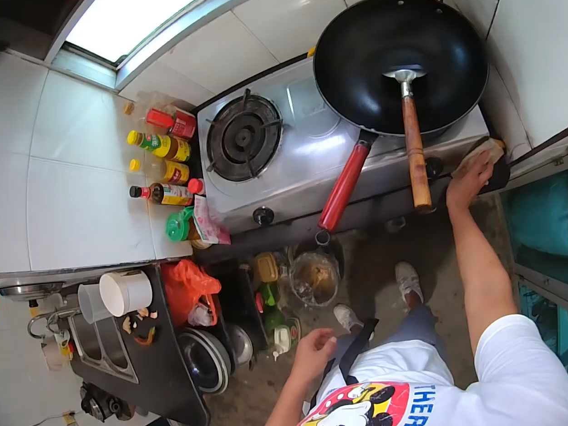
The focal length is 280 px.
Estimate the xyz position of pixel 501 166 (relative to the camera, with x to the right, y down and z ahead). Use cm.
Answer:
(50.6, -11.2, 50.5)

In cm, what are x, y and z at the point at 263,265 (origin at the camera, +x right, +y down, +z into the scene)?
(-9.8, 24.5, 130.5)

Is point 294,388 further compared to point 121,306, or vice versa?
point 121,306

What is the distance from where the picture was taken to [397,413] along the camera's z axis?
0.208 m

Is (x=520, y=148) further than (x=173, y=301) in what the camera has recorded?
No

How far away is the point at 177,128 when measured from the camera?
0.810 meters

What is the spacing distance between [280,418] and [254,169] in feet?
1.806

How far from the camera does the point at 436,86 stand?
0.443 metres

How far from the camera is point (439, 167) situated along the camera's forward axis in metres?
0.522

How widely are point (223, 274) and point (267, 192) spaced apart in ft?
2.063

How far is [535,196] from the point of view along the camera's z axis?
0.647 m

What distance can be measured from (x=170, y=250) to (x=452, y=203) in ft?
2.498

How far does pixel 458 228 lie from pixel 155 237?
2.544ft

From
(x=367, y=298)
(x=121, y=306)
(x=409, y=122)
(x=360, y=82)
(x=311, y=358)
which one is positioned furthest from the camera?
(x=367, y=298)

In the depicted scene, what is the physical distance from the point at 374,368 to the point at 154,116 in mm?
820

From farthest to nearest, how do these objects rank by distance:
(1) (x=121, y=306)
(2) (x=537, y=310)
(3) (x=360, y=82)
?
(2) (x=537, y=310) → (1) (x=121, y=306) → (3) (x=360, y=82)

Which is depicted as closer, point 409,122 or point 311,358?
point 409,122

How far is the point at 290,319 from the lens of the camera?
1.389 m

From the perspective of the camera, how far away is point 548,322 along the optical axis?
0.726 m

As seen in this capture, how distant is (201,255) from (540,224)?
1157mm

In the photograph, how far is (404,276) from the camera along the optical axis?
113.9 cm

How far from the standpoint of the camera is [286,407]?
1.283ft

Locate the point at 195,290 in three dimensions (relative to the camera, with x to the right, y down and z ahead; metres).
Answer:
(-0.297, 0.247, 0.862)
